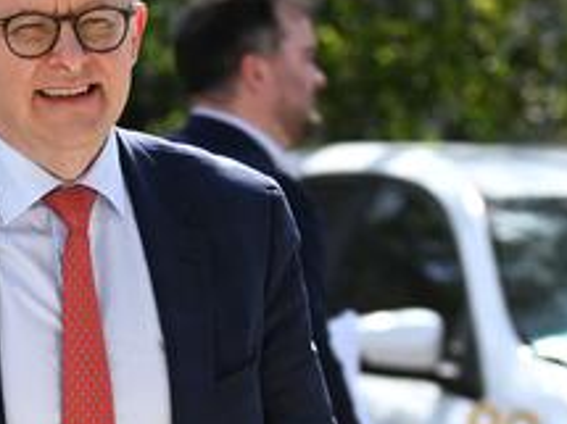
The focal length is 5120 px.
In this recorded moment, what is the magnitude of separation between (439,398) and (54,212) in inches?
291

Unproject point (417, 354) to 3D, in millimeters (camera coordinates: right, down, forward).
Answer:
(321, 340, 12228)

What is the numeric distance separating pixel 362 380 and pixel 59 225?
317 inches

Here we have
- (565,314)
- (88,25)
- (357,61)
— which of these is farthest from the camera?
(357,61)

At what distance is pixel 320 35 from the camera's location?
19.7 meters

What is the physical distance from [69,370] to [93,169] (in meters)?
0.26

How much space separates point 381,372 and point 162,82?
7123mm

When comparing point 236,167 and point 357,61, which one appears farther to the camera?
point 357,61

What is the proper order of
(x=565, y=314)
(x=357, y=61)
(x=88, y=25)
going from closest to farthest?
(x=88, y=25) → (x=565, y=314) → (x=357, y=61)

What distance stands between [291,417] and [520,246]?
7728 mm

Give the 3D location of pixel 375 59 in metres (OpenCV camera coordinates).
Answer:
(0.36, -0.60, 20.08)

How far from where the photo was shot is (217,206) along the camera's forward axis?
5.36m

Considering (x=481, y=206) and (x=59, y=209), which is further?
(x=481, y=206)

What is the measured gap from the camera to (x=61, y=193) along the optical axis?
523 centimetres

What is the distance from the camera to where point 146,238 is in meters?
5.26

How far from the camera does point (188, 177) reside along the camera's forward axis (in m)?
5.40

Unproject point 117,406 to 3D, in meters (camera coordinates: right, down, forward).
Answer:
(-0.17, 0.20, 5.13)

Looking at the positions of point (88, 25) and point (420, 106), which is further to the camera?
point (420, 106)

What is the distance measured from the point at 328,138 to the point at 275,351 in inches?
598

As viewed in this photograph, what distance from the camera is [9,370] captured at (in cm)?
510

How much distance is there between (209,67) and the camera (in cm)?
997

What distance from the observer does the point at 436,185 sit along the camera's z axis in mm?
13604

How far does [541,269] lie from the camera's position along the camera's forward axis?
1298 centimetres
